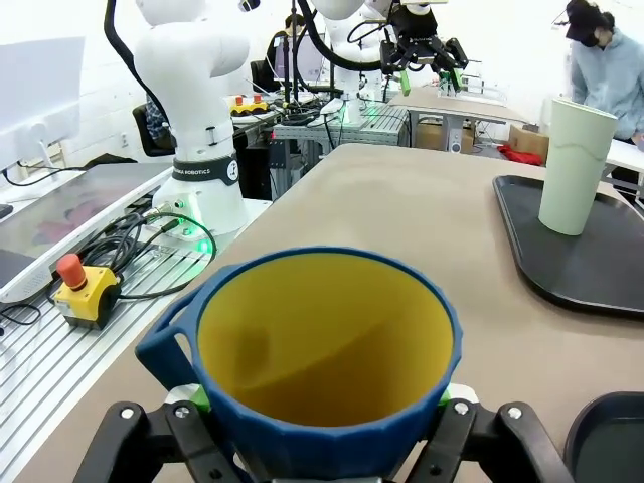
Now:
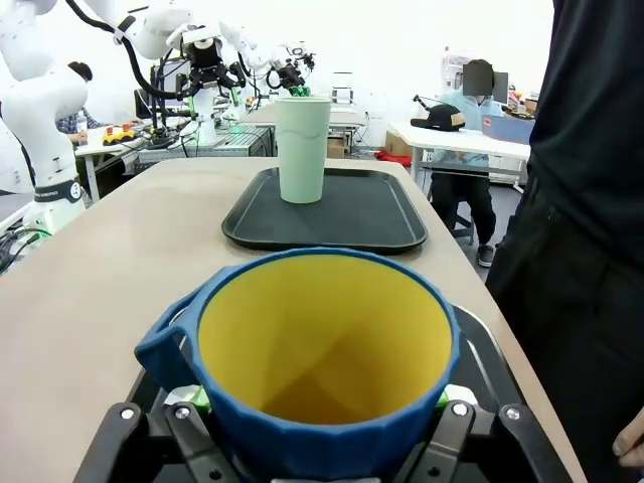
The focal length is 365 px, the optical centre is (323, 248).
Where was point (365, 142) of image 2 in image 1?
[488, 133]
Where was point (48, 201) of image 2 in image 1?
[196, 181]
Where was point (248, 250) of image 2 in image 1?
[556, 307]
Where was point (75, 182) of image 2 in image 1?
[233, 160]
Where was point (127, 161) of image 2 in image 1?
[249, 134]
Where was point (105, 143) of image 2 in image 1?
[233, 113]
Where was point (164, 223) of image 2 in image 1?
[413, 245]
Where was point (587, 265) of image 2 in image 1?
out of view
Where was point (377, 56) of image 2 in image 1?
[504, 46]
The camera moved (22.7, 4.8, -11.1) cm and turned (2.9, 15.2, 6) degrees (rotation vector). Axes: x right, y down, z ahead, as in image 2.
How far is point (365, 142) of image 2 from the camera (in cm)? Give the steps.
Match in image 1: (488, 133)
Lens distortion: too large to triangulate
Depth ≈ 478.4 cm
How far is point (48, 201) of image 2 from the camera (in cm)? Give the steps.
Match in image 1: (196, 181)
Lens distortion: too large to triangulate
Depth ≈ 65.0 cm
